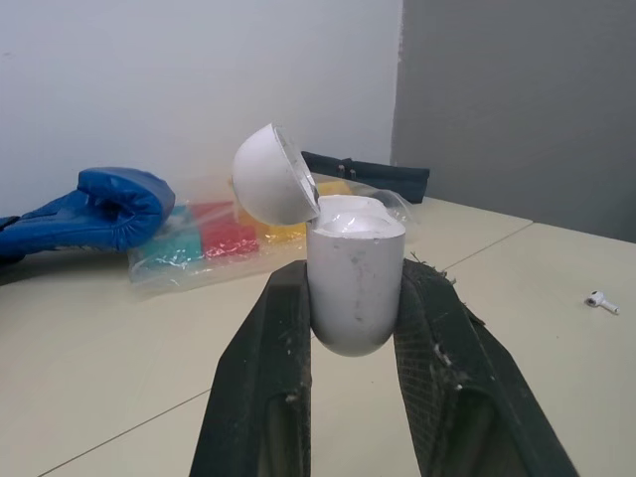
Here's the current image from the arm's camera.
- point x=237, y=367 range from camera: 6.3 centimetres
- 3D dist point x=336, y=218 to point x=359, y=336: 2.5 centimetres
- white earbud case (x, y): x=354, y=289
